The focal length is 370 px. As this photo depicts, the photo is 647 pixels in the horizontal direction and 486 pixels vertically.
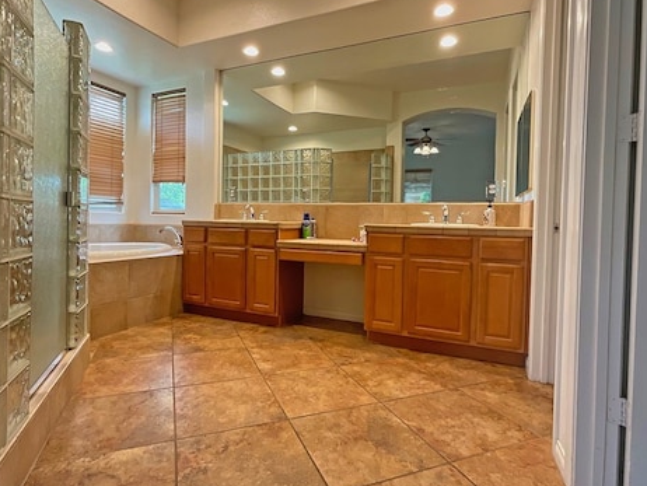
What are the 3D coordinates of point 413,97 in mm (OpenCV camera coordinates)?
(766, -1264, 3195)

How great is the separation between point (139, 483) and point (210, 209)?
283 cm

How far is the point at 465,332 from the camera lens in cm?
254

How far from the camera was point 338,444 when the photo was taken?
156cm

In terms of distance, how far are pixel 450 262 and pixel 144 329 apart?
8.02ft

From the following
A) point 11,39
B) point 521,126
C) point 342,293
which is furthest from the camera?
point 342,293

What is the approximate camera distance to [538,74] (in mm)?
2173

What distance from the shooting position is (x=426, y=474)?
1397mm

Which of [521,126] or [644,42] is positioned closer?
[644,42]

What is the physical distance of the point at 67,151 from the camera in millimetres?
1874

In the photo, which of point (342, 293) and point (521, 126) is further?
point (342, 293)

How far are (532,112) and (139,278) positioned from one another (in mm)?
3165

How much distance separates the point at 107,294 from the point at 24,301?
5.47 ft

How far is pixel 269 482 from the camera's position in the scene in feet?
4.33

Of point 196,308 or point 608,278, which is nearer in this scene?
point 608,278

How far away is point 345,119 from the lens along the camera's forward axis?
338 cm

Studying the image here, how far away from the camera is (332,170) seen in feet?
11.4

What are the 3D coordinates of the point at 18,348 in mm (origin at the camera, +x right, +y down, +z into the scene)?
(-1073, 365, 1279)

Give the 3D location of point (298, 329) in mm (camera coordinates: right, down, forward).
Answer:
(-219, 720, 3174)

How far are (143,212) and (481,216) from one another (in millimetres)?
3593

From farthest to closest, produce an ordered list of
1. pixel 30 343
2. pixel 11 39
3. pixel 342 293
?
pixel 342 293 → pixel 30 343 → pixel 11 39

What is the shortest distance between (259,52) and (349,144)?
46.2 inches

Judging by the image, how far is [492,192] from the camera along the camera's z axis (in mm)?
2983
